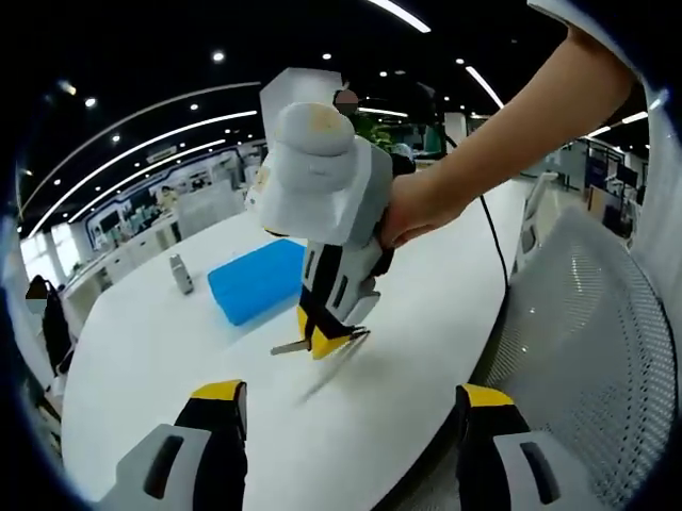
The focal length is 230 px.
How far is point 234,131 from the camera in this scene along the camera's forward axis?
3965 millimetres

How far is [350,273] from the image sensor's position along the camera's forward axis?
155 millimetres

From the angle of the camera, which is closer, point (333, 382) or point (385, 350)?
point (333, 382)

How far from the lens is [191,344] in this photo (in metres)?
0.271

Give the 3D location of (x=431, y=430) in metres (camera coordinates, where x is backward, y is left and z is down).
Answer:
(-0.153, -0.067, 0.133)

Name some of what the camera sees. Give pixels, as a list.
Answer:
- worktop (161, 352)

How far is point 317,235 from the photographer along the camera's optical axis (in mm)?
118

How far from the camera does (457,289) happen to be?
0.313 metres

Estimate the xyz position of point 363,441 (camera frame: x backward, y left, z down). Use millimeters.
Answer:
(-155, -9, 140)

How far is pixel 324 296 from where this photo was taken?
0.190 meters

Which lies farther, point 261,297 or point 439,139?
point 439,139

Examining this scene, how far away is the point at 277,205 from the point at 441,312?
0.246 meters

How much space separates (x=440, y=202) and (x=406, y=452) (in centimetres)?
19.8

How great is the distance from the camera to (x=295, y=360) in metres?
0.242

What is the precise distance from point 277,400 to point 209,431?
0.161 metres

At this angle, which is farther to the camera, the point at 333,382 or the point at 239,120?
the point at 239,120

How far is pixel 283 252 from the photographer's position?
43.1cm

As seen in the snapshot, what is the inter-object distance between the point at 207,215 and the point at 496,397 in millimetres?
1791
